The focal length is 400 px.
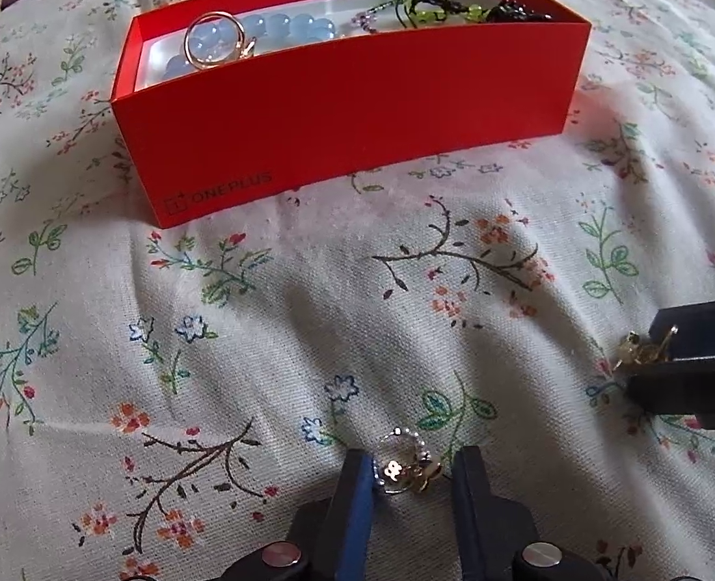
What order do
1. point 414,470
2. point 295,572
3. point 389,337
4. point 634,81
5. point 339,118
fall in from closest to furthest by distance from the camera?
1. point 295,572
2. point 414,470
3. point 389,337
4. point 339,118
5. point 634,81

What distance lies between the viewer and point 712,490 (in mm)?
96

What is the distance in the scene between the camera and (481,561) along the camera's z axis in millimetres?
72

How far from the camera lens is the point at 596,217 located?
0.526ft

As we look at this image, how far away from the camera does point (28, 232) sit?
170 millimetres

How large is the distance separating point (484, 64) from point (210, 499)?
16.9 centimetres

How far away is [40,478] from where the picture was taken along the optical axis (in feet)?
0.37

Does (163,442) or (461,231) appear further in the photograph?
(461,231)

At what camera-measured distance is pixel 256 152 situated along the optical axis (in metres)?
0.16

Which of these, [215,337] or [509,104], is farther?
[509,104]

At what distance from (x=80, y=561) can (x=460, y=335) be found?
128 millimetres

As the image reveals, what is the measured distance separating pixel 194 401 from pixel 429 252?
0.08m

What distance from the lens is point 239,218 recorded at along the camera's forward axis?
0.17 m

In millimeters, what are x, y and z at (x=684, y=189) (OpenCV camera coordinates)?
(137, -47, 166)

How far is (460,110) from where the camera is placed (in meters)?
0.17

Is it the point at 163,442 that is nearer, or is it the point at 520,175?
the point at 163,442

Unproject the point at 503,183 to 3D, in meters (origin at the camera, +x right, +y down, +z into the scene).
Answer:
(0.053, -0.040, 0.168)

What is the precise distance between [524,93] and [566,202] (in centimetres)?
5.1

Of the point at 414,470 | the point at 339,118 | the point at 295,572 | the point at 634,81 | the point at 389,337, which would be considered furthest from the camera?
the point at 634,81

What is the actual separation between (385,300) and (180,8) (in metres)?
0.17

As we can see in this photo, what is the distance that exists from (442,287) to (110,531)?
4.72 inches

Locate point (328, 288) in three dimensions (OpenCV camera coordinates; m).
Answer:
(-0.009, -0.001, 0.145)

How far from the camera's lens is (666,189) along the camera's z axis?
0.17m
